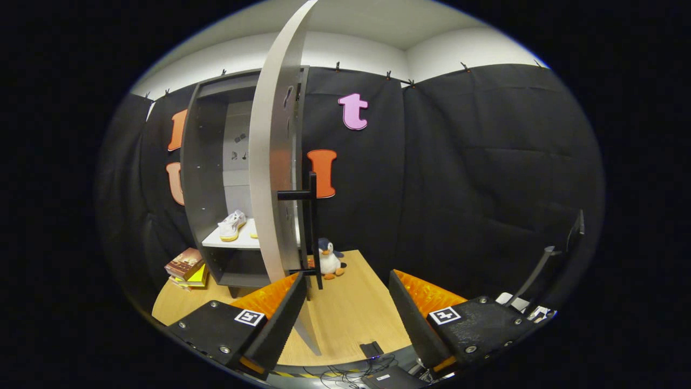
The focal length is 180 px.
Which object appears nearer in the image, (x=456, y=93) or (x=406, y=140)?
(x=456, y=93)

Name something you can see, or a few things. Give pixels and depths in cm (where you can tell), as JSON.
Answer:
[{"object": "cabinet door", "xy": [275, 162]}, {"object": "white shoe", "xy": [232, 225], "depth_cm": 48.4}]

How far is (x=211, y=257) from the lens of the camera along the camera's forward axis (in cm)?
47.6

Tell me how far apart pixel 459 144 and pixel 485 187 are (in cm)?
30.4

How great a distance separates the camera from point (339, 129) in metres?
1.00

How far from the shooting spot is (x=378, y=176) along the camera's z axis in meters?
1.12

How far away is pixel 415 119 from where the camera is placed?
101.2 centimetres

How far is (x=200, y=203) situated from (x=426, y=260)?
4.077ft

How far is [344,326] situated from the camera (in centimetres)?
48.5

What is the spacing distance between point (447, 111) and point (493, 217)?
712mm

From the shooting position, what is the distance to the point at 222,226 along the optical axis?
1.486 ft

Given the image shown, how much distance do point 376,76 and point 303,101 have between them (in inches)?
36.08

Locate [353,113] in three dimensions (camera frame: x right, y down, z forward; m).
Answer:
(0.023, -0.636, 0.987)

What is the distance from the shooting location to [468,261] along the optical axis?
739mm

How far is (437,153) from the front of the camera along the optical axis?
921mm

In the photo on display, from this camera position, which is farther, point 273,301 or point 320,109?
point 320,109

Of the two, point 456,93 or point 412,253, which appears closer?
point 456,93

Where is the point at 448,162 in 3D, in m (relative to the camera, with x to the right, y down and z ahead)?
(0.552, -0.251, 0.861)
